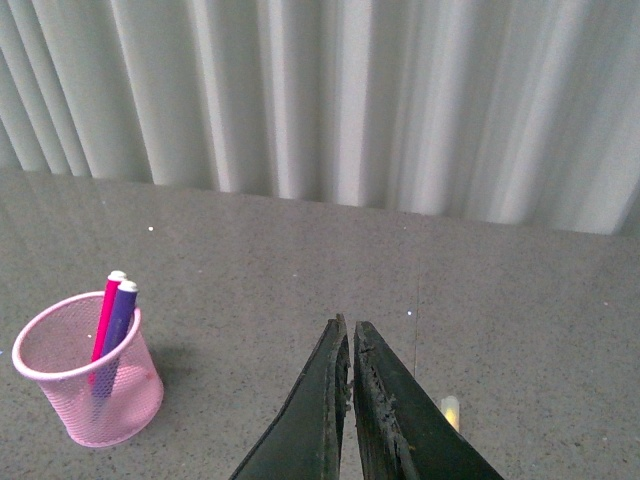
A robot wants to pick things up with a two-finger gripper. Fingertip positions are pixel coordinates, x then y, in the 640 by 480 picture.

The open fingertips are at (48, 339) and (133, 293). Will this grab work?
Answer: No

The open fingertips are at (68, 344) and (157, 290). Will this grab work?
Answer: Yes

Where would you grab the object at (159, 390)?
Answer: [[55, 300], [157, 310]]

